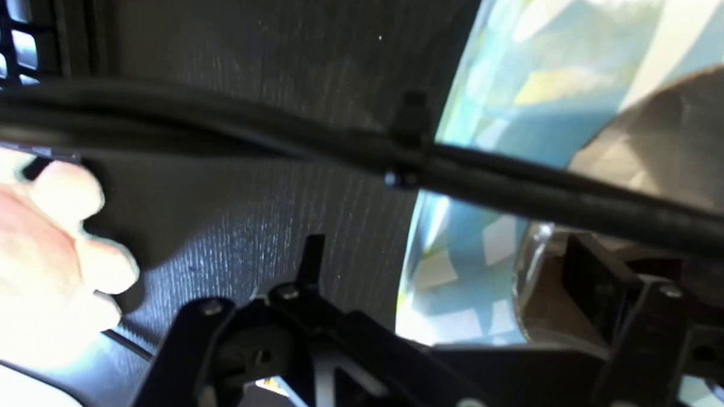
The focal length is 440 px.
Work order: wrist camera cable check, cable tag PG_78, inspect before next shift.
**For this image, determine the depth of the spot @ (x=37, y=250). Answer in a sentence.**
Along the camera's viewing axis, the spot @ (x=37, y=250) is 11.0 inches out.

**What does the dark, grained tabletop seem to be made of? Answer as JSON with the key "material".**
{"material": "wood"}

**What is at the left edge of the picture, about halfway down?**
It is part of a person's hand, brightly lit.

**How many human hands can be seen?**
Just one

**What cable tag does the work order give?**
PG_78

